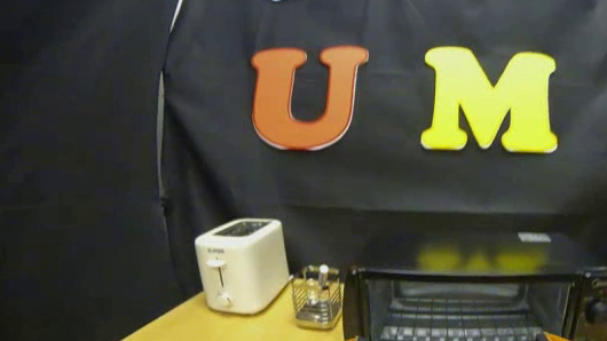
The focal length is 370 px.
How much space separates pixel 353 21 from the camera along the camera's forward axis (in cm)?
89.8

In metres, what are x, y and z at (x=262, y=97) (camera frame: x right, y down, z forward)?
(-0.118, -0.214, 0.964)

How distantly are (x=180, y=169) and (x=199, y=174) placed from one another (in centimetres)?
6.4

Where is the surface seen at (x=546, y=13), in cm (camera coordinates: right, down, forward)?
(58.3, -49.4, 72.0)

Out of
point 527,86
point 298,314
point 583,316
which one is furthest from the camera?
point 527,86

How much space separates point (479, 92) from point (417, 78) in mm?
156

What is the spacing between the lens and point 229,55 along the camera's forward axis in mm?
984

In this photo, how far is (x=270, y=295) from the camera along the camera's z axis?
68.8 centimetres

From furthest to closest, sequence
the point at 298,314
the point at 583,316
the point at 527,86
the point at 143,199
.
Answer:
the point at 143,199
the point at 527,86
the point at 298,314
the point at 583,316

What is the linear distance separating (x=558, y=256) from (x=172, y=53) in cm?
109.1

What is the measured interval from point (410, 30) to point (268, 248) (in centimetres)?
67.4

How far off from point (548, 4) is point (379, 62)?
0.494 metres

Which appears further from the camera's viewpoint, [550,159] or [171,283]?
[171,283]

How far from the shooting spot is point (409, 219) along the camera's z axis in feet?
2.695

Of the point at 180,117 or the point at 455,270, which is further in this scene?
the point at 180,117

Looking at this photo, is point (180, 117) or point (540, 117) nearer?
point (540, 117)

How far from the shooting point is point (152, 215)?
0.972m

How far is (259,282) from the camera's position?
650mm

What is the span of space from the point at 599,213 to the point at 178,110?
44.98 inches

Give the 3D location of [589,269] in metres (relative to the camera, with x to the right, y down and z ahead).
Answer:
(0.308, 0.130, 0.301)

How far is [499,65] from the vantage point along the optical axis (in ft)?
2.502

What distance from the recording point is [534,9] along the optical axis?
2.407ft

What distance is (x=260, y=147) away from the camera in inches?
37.96
